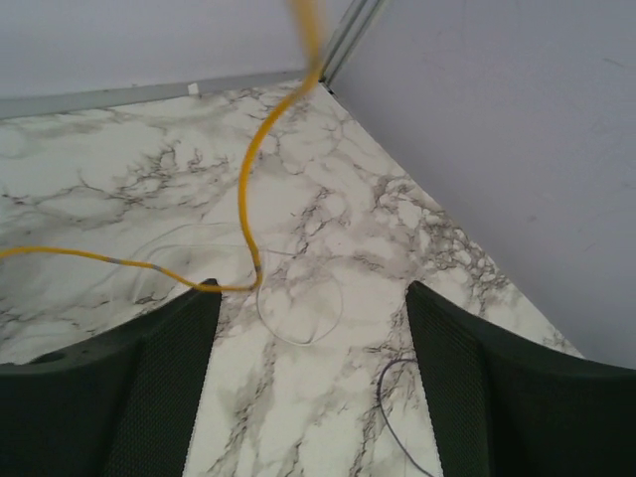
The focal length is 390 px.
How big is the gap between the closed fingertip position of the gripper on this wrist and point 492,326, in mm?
72

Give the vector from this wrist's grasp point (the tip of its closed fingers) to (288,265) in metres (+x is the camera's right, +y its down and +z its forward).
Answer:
(-0.021, 0.007, 0.222)

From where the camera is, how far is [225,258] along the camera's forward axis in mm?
340

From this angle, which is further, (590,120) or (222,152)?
(590,120)

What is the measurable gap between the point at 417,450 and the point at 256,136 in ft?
1.169

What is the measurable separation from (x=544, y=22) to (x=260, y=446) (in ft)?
1.920

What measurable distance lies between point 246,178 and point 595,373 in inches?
14.77

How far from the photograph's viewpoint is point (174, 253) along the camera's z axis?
318mm

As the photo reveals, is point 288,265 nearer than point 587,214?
Yes

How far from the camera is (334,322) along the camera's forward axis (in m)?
0.360

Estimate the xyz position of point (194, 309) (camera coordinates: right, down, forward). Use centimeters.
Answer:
(-3.7, 2.1, 11.7)

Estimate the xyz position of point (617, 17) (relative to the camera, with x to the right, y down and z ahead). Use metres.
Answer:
(0.355, -0.263, 0.458)

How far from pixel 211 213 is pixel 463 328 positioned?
30.2 cm

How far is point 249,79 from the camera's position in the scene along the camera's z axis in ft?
1.764

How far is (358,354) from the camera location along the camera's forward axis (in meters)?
0.353

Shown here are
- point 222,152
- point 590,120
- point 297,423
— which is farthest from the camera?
point 590,120

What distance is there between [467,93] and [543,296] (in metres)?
0.344

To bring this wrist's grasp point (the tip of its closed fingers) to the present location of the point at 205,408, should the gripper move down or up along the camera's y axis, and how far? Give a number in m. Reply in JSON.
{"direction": "down", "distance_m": 0.097}

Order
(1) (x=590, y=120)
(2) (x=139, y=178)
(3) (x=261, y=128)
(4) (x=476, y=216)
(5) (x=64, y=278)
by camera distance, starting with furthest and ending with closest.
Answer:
(4) (x=476, y=216) → (1) (x=590, y=120) → (3) (x=261, y=128) → (2) (x=139, y=178) → (5) (x=64, y=278)

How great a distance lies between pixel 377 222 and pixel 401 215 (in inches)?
2.17

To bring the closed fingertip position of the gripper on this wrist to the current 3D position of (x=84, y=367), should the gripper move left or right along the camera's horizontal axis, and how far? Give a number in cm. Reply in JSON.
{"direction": "left", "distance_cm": 3.5}

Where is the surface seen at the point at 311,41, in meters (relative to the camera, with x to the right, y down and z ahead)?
(-0.010, -0.313, 0.610)

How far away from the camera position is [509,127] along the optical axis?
0.564 metres

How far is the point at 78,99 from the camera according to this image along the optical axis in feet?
1.226

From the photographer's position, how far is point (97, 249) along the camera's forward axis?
0.289 metres

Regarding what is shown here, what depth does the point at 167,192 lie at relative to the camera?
350mm

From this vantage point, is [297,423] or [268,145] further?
[268,145]
